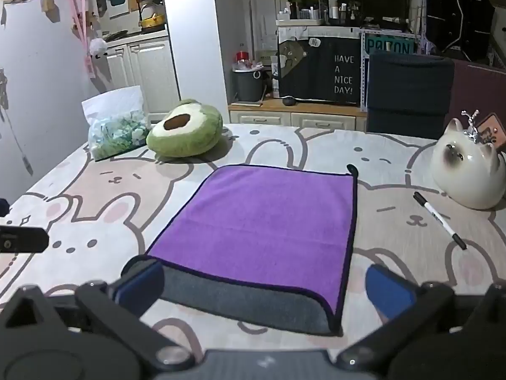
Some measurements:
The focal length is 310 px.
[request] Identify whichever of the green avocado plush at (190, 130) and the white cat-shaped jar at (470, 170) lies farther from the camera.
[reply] the green avocado plush
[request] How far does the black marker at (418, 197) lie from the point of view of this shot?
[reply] ~52.0 centimetres
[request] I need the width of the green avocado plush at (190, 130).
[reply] ~16.7 centimetres
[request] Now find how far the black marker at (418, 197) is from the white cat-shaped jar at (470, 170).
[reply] ~11.0 centimetres
